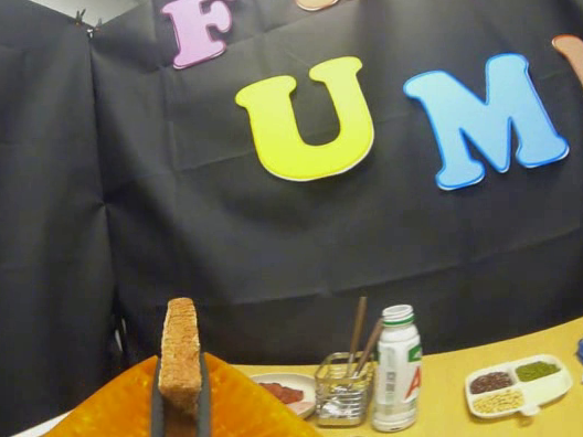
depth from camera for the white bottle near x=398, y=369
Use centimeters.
It's 39.5 cm away.
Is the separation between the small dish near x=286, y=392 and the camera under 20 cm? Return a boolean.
False
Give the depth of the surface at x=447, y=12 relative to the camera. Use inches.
Its depth is about 28.7 in.
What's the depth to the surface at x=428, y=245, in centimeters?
73.2 cm, roughly.
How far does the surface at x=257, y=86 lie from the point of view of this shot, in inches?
I'd estimate 33.9 in.
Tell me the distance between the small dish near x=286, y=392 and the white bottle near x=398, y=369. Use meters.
They're about 0.245 m apart.
